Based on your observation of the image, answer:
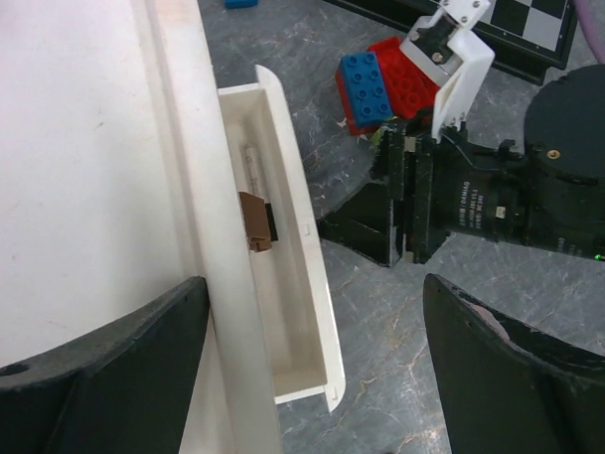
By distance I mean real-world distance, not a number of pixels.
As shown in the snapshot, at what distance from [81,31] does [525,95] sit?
1.408ft

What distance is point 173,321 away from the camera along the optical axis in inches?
4.38

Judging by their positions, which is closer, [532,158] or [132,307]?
[132,307]

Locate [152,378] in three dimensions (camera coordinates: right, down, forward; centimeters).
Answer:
(-3.4, 3.4, 9.7)

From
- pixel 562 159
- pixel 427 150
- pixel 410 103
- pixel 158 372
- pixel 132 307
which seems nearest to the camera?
pixel 158 372

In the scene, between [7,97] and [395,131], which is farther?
[395,131]

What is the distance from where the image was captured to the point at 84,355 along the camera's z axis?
0.082m

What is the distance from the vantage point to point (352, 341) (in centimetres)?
39.4

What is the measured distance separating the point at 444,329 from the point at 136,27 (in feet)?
0.496

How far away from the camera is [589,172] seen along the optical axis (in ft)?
0.545

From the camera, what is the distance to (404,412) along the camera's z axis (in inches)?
15.35

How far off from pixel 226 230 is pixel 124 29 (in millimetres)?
86

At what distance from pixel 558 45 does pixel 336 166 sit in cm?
25.2

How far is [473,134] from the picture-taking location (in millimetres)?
431

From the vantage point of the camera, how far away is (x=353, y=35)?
431 mm

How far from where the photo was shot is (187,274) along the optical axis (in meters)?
0.153

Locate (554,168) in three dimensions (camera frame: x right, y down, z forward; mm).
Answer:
(105, -24, 173)

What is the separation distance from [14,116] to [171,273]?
0.078m

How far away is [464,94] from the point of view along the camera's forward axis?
26.0cm

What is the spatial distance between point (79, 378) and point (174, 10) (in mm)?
134

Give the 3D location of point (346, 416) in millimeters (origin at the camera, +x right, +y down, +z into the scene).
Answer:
(40, 172, 385)

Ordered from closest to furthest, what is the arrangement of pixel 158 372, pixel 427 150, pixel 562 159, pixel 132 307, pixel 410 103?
pixel 158 372 < pixel 132 307 < pixel 562 159 < pixel 427 150 < pixel 410 103
